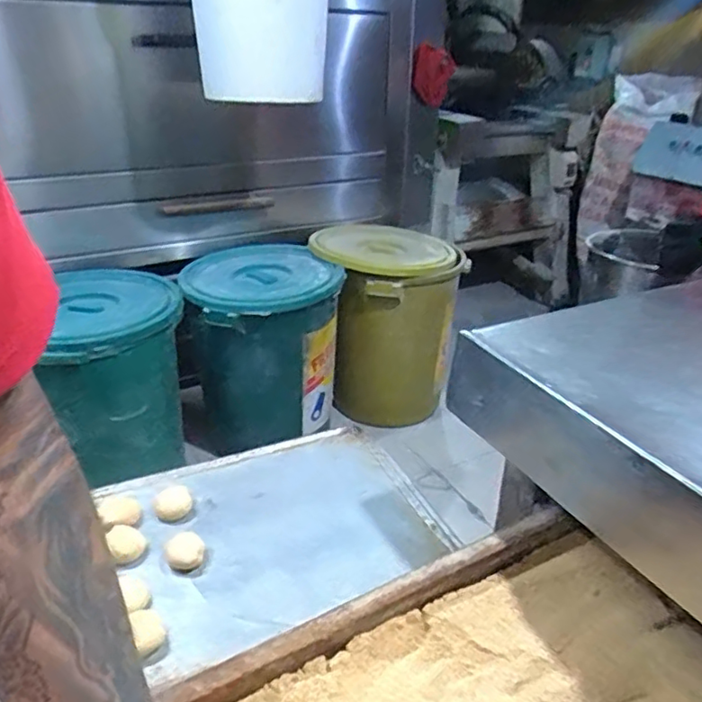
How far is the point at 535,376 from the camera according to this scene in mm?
612

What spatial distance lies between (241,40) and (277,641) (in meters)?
1.093

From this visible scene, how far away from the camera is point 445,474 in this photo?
1.685m

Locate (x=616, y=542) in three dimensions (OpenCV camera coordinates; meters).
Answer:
(0.228, 0.165, 0.514)

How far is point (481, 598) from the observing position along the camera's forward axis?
56.9 cm

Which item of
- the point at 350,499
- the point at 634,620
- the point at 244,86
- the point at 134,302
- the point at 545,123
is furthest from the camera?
the point at 545,123

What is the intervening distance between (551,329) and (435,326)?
0.990 m

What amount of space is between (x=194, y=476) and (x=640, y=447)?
57.7 centimetres

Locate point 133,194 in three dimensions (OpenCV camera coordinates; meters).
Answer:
(-0.561, -0.402, 1.541)

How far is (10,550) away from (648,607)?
0.546 metres

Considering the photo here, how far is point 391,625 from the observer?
1.791 feet

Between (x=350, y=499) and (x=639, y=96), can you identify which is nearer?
(x=350, y=499)

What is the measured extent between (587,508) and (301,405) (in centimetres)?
111.2

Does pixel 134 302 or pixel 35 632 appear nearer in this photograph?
pixel 35 632

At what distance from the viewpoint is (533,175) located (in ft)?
7.284

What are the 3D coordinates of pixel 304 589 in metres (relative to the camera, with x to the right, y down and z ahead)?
(-0.053, 0.275, 0.679)

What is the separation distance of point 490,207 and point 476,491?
3.578 feet

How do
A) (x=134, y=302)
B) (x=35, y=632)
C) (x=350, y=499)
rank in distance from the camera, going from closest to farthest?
(x=35, y=632)
(x=350, y=499)
(x=134, y=302)

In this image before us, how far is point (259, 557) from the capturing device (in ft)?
2.376

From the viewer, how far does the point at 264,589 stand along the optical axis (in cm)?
68.0

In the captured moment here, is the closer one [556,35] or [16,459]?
[16,459]

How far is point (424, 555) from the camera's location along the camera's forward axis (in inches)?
28.33

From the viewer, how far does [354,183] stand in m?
1.996
